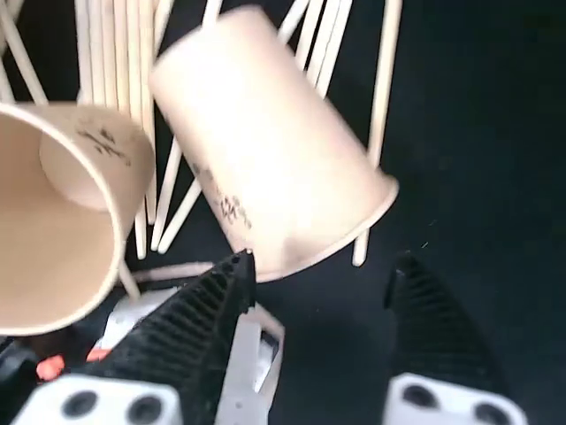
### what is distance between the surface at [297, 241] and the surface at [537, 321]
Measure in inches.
around 7.5 in

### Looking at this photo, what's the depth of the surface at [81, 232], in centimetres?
around 18.6 cm

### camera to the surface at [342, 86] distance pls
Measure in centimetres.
around 19.0 cm

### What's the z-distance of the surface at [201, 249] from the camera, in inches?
around 9.0 in

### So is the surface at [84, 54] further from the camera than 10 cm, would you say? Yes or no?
yes

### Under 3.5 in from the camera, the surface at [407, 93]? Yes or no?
no

